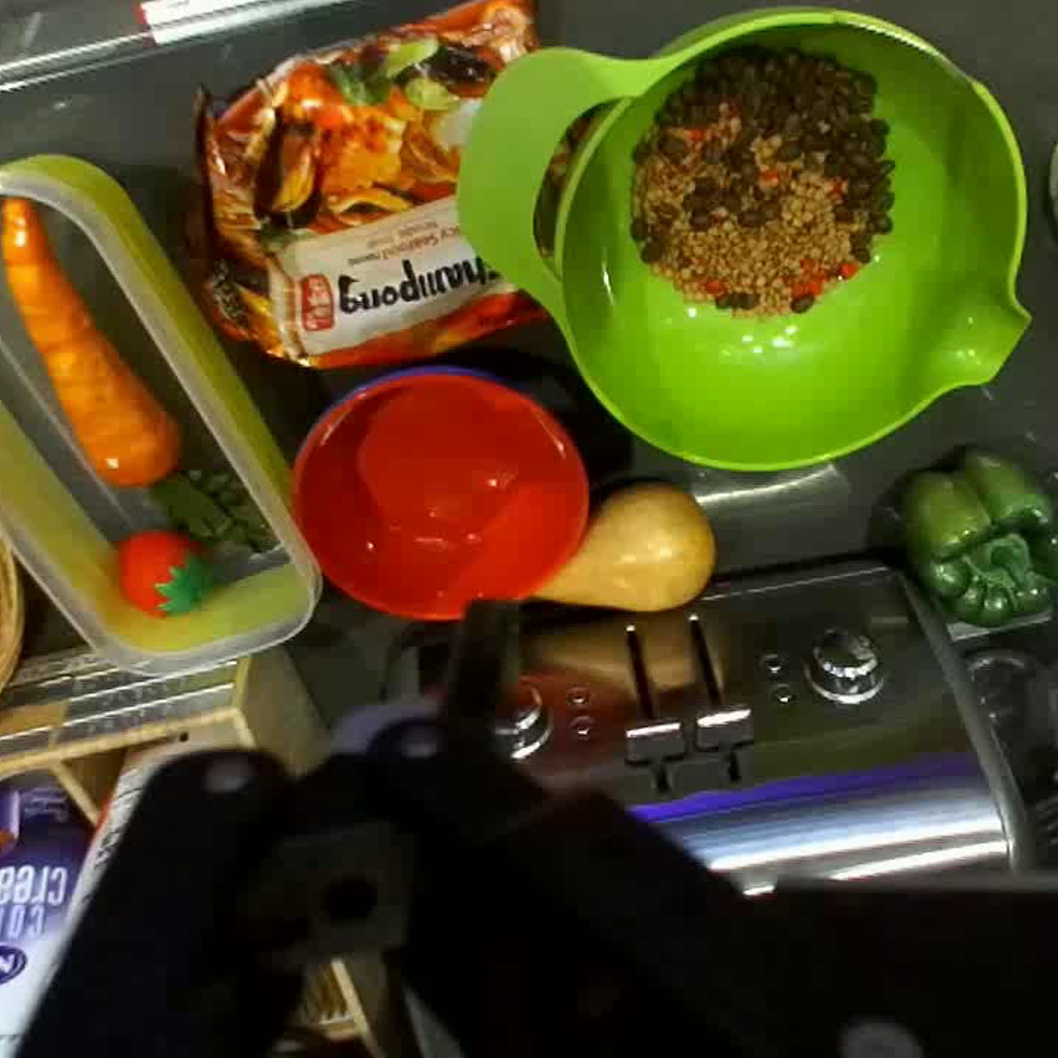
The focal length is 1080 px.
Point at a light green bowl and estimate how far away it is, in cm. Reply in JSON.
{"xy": [760, 396], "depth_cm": 51.1}
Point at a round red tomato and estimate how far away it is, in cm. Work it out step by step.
Position in the image: (152, 569)
Edges: (120, 581), (202, 564)
Size in pixels = √((202 − 120)² + (581 − 564)²) = 84 px
Physical size ≈ 3.9 cm
Depth = focal length × physical size / size in pixels = 1080 × 3.9 / 84 = 50.1 cm
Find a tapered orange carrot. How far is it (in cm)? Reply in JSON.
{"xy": [91, 368], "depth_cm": 46.3}
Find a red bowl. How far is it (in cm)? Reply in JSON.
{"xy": [437, 479], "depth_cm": 54.8}
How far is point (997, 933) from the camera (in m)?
0.091
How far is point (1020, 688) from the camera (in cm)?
59.3
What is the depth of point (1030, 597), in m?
0.538
